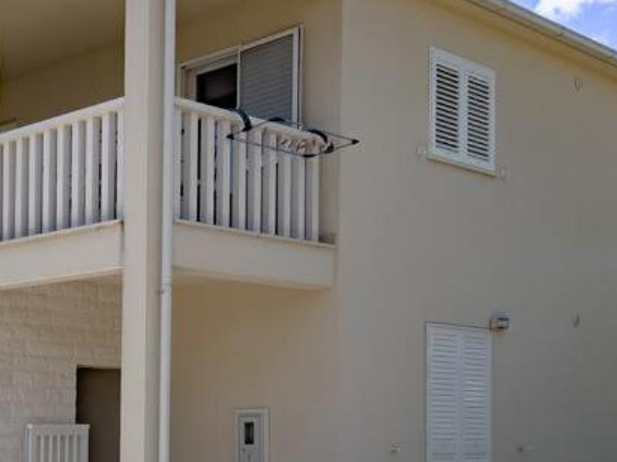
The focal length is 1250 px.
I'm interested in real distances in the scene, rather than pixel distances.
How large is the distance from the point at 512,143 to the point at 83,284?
198 inches

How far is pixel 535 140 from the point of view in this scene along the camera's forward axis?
573 inches

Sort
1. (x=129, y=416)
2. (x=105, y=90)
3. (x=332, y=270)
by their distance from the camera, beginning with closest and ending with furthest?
(x=129, y=416) → (x=332, y=270) → (x=105, y=90)

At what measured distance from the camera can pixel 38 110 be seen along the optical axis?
15.1 m

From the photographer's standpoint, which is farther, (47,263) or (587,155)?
(587,155)

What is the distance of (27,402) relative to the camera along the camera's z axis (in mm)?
11860

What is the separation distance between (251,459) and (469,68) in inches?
189

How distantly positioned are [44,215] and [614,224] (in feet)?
25.5

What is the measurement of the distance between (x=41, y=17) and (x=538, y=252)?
241 inches

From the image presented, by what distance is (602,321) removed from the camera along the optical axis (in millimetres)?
15494

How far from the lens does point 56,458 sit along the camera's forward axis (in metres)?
12.1

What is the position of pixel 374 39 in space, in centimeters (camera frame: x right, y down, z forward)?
(63, -186, 1238)

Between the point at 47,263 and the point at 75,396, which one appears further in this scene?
the point at 75,396

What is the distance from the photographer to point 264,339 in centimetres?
1213

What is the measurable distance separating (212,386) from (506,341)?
3372 millimetres

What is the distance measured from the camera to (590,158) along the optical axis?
15456mm

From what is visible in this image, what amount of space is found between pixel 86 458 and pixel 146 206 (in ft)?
11.7

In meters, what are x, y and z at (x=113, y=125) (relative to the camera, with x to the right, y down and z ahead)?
(-1.68, -0.92, 10.69)

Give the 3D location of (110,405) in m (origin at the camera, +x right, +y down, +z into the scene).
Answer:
(-2.30, 2.04, 14.31)

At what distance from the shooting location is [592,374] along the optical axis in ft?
49.8

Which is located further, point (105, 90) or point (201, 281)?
point (105, 90)

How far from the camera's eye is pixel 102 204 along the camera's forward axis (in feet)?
34.4

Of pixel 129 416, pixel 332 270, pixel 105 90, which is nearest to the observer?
pixel 129 416
